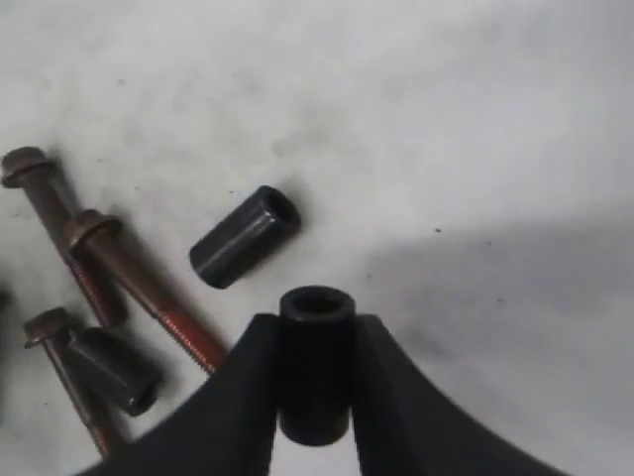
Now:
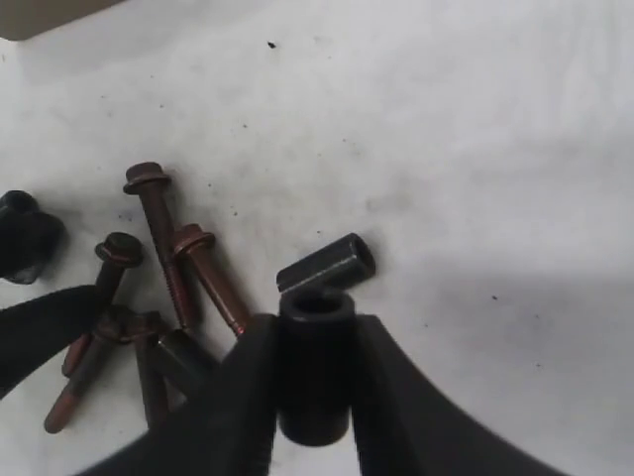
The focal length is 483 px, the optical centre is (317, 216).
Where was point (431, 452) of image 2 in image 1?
on the gripper
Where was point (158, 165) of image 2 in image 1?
[37, 148]
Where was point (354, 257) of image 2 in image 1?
[267, 215]
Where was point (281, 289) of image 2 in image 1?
[196, 267]
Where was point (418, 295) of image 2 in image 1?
[353, 242]
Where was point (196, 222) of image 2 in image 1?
[93, 207]
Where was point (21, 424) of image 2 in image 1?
out of view
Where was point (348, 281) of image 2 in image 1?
[271, 243]
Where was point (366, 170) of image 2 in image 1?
[267, 107]
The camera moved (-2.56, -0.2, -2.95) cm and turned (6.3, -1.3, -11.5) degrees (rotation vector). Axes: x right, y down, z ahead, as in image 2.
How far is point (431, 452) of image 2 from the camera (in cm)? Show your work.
In image 1: it moves with the camera, so can't triangulate
Depth by eye ≈ 6.5 cm
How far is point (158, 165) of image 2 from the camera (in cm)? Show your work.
In image 1: (37, 148)
Lens distortion: small
Without the rotation = (37, 148) rotated by (-6.3, 1.3, 11.5) degrees = (69, 150)
Shift in x = 69 - 158 = -89 px
Pixels from centre = 69 - 317 = -248 px
Depth = (focal length * move right - pixels from centre * move ahead) / shift = (483 * (-2.56) - (-248) * (-2.95)) / (-89) = (-1236.48 - 731.6) / (-89) = -1968.08 / (-89) = 22.1 cm
